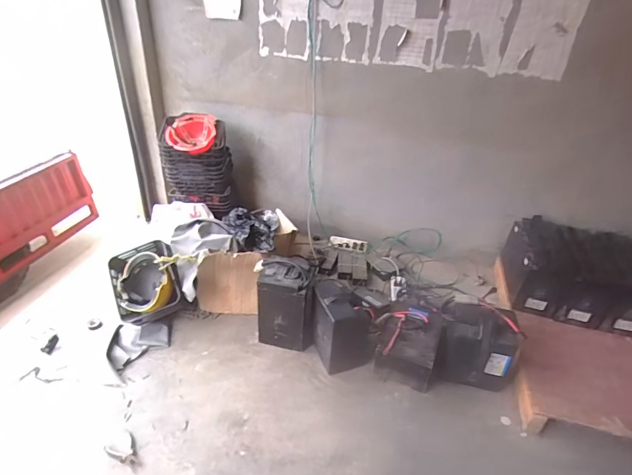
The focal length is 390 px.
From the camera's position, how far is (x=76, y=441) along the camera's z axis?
126.3cm

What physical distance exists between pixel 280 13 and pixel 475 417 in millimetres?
1833

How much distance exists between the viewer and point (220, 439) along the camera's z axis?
1.301 metres

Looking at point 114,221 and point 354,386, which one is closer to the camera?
point 354,386

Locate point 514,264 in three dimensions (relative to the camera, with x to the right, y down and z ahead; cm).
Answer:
(88.7, 12.0, 175.5)

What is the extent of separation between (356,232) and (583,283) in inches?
42.38

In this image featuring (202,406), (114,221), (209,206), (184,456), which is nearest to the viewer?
(184,456)

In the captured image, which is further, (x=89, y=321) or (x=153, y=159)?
(x=153, y=159)

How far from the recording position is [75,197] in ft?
7.187

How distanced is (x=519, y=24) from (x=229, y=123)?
141.1cm

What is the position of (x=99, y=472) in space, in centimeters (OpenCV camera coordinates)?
(-66.1, 71.9, 119.0)

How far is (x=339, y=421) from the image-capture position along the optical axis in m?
1.389

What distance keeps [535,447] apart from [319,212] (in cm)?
136.0

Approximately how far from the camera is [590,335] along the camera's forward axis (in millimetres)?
1655

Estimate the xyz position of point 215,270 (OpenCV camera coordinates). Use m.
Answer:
(-0.415, 0.138, 1.623)

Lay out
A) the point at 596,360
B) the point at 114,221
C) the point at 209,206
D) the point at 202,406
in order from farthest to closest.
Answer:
the point at 114,221
the point at 209,206
the point at 596,360
the point at 202,406

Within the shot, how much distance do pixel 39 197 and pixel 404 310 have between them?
1.894m

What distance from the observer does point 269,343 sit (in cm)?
160.1

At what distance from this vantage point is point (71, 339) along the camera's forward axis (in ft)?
5.120

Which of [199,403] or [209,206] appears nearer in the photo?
[199,403]

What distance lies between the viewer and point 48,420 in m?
1.319

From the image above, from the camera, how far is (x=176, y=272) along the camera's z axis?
61.58 inches

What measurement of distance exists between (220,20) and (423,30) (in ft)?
3.005
